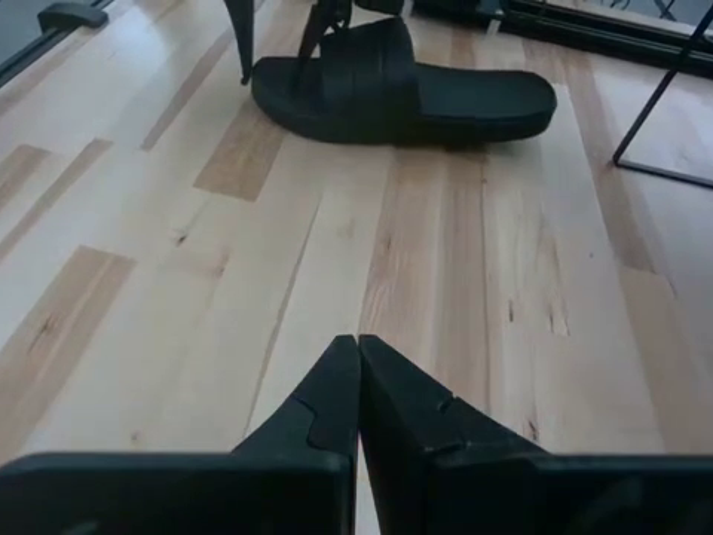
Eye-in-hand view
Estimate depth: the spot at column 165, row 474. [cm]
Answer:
I'd say 3.4 cm.
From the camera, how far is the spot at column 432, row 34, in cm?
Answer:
58.0 cm, roughly.
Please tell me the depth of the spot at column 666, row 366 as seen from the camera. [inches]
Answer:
About 12.5 in.
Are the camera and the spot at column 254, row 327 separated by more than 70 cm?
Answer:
no
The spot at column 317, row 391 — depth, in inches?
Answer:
That's 3.0 in.
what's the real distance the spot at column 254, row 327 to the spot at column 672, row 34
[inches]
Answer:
Roughly 27.1 in in a straight line.
